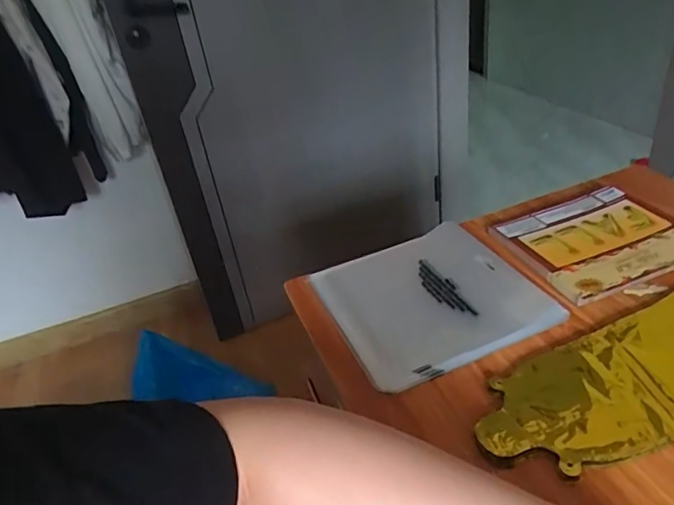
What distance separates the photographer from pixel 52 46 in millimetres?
1226

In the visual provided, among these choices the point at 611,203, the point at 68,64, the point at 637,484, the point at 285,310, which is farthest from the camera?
the point at 285,310

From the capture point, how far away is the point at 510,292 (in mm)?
539

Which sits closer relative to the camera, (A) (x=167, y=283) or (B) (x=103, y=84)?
(B) (x=103, y=84)

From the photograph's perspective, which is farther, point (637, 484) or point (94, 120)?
point (94, 120)

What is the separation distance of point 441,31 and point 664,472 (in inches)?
50.45

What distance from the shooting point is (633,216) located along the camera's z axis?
2.046 feet

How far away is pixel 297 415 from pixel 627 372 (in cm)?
29.9

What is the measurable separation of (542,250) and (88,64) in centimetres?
114.7

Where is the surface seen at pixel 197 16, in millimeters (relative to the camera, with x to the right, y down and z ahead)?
(-275, -468, 1063)

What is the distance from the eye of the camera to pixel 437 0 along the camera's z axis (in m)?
1.349

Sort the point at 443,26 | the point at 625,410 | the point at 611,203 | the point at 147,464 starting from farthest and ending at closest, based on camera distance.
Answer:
the point at 443,26 → the point at 611,203 → the point at 625,410 → the point at 147,464

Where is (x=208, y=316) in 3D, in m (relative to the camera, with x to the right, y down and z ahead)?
(-0.425, 0.212, 1.777)

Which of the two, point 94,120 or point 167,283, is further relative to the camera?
point 167,283

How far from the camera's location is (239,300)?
67.98 inches

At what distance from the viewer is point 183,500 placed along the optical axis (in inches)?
10.84

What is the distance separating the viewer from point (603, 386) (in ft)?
1.463

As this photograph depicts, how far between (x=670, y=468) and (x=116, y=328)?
66.87 inches

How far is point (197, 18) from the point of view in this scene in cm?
106.8

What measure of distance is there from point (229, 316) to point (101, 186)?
0.560m

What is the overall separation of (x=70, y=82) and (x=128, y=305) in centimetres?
74.5

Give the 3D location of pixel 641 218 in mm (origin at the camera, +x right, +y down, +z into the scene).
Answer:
(369, -41, 620)

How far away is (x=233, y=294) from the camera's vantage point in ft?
5.656
